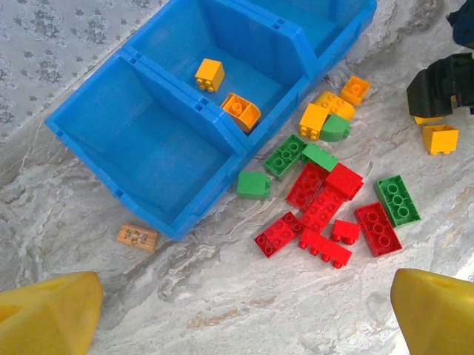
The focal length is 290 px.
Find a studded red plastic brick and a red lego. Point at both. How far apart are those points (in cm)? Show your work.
Studded red plastic brick: pixel (379, 233), depth ≈ 36.3 cm
Red lego: pixel (346, 232), depth ≈ 36.2 cm
Offset in the image plane ≈ 4.3 cm
Depth offset = 36.3 − 36.2 = 0.1 cm
Straight-line distance = √(offset in the image plane² + depth offset²) = √(4.3² + 0.1²) = 4.3 cm
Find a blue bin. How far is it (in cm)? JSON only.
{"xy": [157, 137], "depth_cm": 48.9}
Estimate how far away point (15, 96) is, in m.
0.53
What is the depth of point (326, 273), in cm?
37.9
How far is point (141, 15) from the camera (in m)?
0.60
